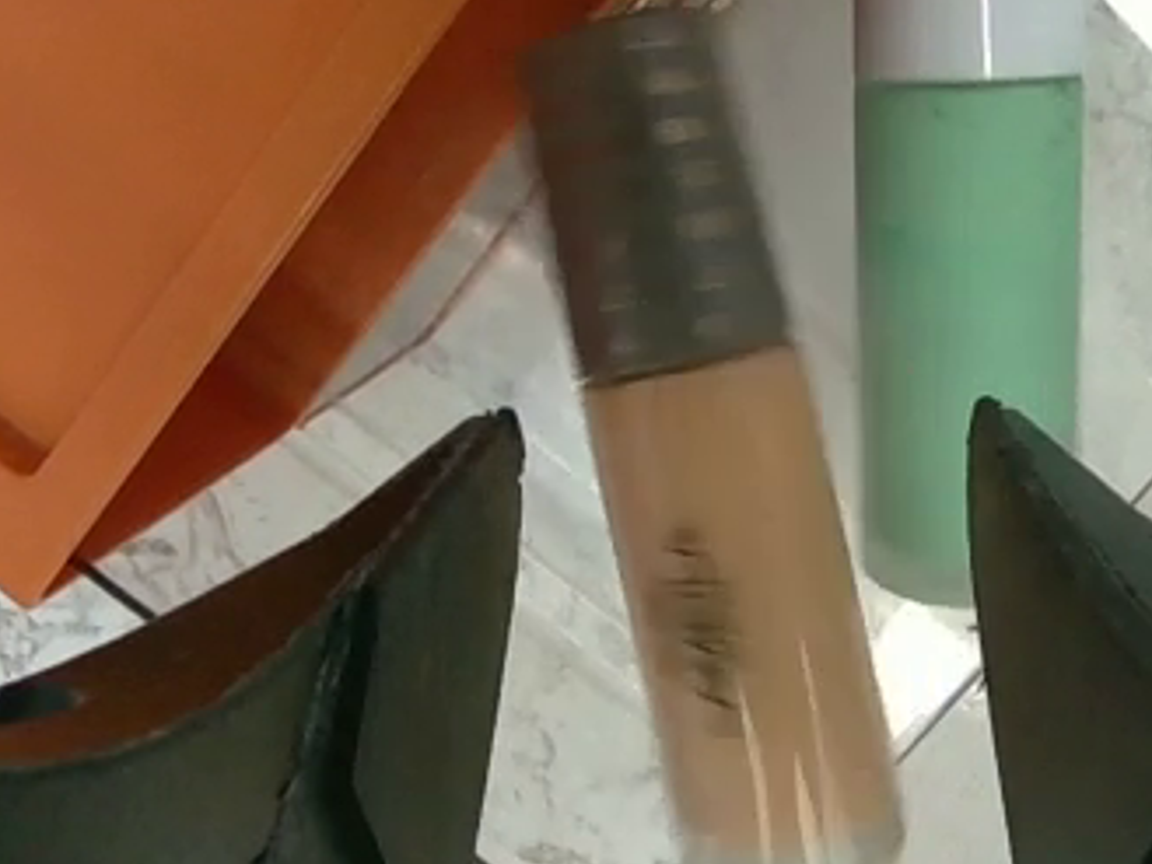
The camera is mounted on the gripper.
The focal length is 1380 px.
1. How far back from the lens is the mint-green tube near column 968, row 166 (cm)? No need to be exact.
18 centimeters.
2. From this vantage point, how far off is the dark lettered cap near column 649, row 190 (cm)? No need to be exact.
It's roughly 18 centimeters from the lens.
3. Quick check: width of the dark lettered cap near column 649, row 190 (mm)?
About 27 millimeters across.
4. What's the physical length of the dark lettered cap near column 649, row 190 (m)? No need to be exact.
Somewhere around 0.05 meters.
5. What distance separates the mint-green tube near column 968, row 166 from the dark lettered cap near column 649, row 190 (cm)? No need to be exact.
The distance is about 4 centimeters.
